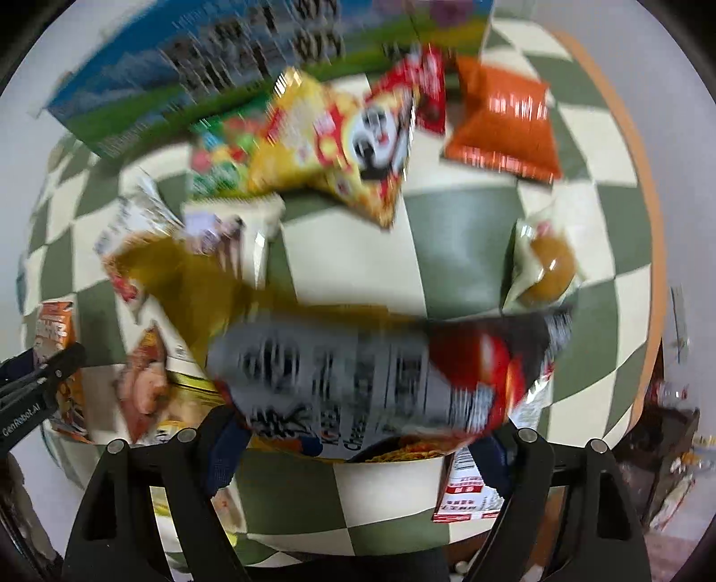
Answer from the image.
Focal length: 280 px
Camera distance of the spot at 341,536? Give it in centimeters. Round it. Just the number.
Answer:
19
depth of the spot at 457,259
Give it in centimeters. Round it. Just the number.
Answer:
17
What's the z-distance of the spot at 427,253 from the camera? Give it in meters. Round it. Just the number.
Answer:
0.17
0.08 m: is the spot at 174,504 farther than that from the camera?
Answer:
No.
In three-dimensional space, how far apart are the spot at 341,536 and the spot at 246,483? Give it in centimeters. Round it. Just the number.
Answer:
10
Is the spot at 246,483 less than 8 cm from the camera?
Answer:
No.
